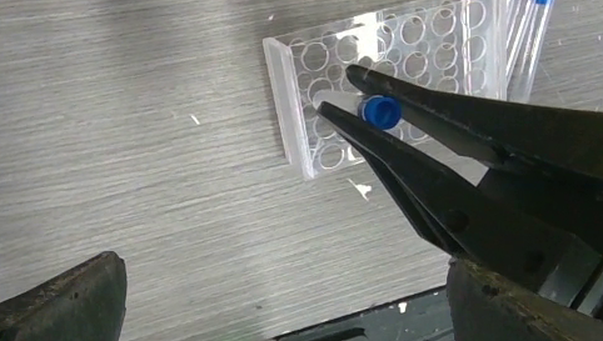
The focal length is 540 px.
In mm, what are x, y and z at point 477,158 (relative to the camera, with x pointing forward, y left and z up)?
(213, -68, 5)

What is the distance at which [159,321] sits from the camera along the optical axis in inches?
13.51

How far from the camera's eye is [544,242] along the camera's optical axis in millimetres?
156

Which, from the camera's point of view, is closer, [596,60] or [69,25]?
[69,25]

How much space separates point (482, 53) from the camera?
0.346 metres

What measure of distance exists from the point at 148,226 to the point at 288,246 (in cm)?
9.2

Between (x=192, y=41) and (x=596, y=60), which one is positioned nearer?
(x=192, y=41)

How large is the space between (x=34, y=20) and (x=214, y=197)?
133mm

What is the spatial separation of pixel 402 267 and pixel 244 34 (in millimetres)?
207

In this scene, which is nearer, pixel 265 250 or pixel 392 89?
pixel 392 89

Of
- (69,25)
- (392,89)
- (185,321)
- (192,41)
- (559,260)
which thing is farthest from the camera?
(185,321)

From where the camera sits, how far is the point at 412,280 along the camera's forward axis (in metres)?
0.406

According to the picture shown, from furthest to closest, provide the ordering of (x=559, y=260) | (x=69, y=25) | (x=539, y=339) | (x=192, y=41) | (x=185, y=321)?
(x=185, y=321)
(x=192, y=41)
(x=69, y=25)
(x=559, y=260)
(x=539, y=339)

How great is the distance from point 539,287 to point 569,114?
5.8cm

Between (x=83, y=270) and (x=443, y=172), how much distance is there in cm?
12.4

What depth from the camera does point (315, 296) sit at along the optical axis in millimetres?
380

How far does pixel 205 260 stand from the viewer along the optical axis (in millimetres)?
338

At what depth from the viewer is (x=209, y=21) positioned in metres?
0.287

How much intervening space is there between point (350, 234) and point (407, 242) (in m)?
0.048

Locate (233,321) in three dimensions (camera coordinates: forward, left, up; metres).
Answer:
(0.363, 0.047, -0.103)

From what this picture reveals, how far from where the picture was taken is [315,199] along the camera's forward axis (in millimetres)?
350

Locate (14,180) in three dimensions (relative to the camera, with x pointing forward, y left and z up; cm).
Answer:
(28.1, 15.1, -0.5)

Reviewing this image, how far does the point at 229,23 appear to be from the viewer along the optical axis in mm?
290
